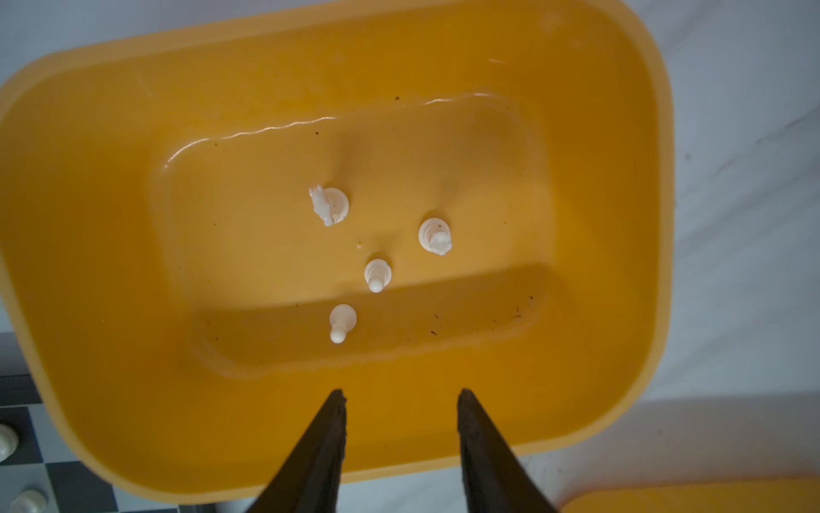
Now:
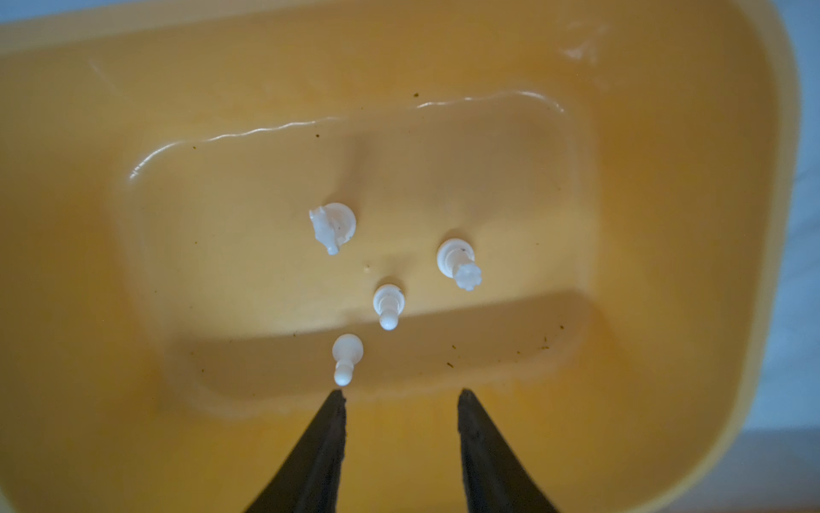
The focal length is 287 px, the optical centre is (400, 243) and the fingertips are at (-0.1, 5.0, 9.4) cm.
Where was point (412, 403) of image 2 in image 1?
[400, 366]
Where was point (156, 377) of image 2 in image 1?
[178, 344]
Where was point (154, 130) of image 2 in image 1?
[185, 129]
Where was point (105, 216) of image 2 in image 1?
[142, 200]
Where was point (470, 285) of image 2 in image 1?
[442, 251]
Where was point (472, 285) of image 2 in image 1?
[444, 251]
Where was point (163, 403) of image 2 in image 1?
[183, 366]
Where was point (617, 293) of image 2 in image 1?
[573, 263]
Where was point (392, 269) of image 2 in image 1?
[380, 245]
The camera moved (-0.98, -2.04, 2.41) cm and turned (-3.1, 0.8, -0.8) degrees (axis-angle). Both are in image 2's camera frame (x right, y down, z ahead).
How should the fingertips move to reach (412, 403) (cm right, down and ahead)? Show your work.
Same point in image 1: (400, 366)
Lens distortion: small
Without the rotation = (400, 366) rotated by (3.1, -0.8, 0.8) degrees = (394, 348)
Parallax in y = 348 - 403 = -55 px
Pixels from centre = 348 - 243 = 105 px
Depth = (focal length · move down - pixels from centre · move ahead) / parallax = (287 · (-2.04) - 105 · 2.41) / (-55) = (-585.48 - 253.05) / (-55) = -838.53 / (-55) = 15.2 cm
Right of the camera ≈ 0.7 cm
Down from the camera ≈ 8.0 cm
Offset = (right, down, depth) - fingertips = (0.7, 8.0, 15.2) - (-0.1, 5.0, 9.4) = (0.8, 3.0, 5.8) cm
Would the fingertips close on that exact spot? no
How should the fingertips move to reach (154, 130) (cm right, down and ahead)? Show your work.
Same point in image 1: (185, 129)
Lens distortion: small, but non-square pixels can throw off triangulation
Estimated depth ≈ 11.8 cm
Right of the camera ≈ -10.1 cm
Down from the camera ≈ -4.3 cm
Offset = (right, down, depth) - fingertips = (-10.1, -4.3, 11.8) - (-0.1, 5.0, 9.4) = (-10.0, -9.3, 2.4) cm
Would the fingertips close on that exact spot? no
